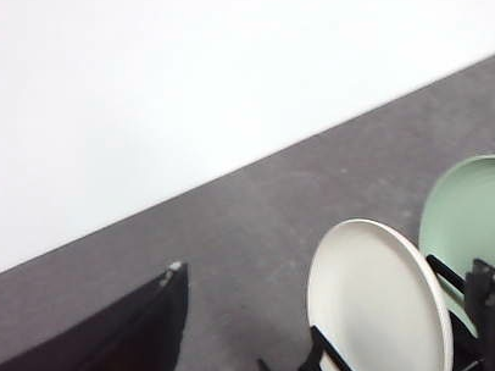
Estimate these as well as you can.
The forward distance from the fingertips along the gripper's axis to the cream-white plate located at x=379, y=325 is 13.4 in.
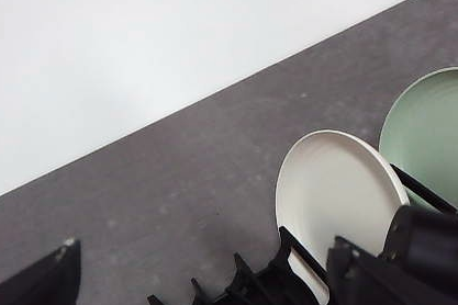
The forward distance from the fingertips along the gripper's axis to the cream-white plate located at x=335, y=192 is 15.0 in.
